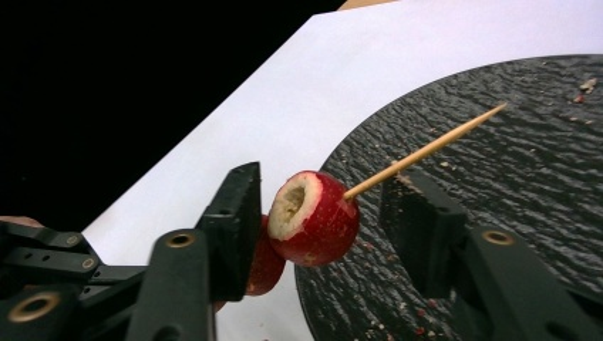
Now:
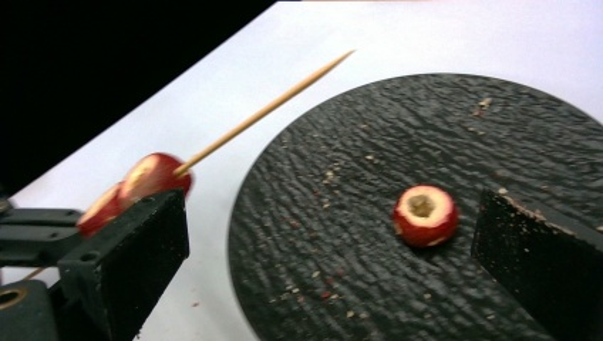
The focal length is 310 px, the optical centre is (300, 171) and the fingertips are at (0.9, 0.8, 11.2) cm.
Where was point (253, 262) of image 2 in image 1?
[328, 293]
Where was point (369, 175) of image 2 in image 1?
[447, 185]
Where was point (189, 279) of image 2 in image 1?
[258, 314]
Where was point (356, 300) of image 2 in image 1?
[457, 336]
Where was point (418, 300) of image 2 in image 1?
out of view
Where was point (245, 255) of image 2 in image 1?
[317, 285]
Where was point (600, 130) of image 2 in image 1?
out of view
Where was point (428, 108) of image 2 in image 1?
[509, 101]
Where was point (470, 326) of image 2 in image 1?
out of view
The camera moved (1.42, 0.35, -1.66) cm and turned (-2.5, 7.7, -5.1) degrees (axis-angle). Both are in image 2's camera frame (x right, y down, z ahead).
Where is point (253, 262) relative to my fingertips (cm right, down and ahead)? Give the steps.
In image 1: (328, 293)
Lens distortion: small
Without the rotation = (328, 293) rotated by (2.5, -7.7, 5.1) degrees = (276, 278)
Disparity in x = 276 - 253 = 23 px
Pixels from centre = 276 - 300 = -24 px
Depth = (focal length * move right - pixels from centre * move ahead) / disparity = (310 * 1.42 - (-24) * (-1.66)) / 23 = (440.2 - 39.84) / 23 = 400.36 / 23 = 17.4 cm
Right of the camera = (x - centre x) * depth / focal length = (253 - 300) * 17.4 / 310 = -2.6 cm
Down from the camera = (y - centre y) * depth / focal length = (262 - 171) * 17.4 / 310 = 5.1 cm
Offset = (right, down, depth) - fingertips = (-2.6, 5.1, 17.4) - (0.9, 0.8, 11.2) = (-3.5, 4.3, 6.2) cm
Between the fingers? no
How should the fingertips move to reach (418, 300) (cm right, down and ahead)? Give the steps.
In image 1: out of view, so can't triangulate
Estimated depth ~ 14.2 cm
Right of the camera = (x - centre x) * depth / focal length = (418 - 300) * 14.2 / 310 = 5.4 cm
Down from the camera = (y - centre y) * depth / focal length = (300 - 171) * 14.2 / 310 = 5.9 cm
Offset = (right, down, depth) - fingertips = (5.4, 5.9, 14.2) - (0.9, 0.8, 11.2) = (4.5, 5.1, 3.0) cm
Between the fingers? no
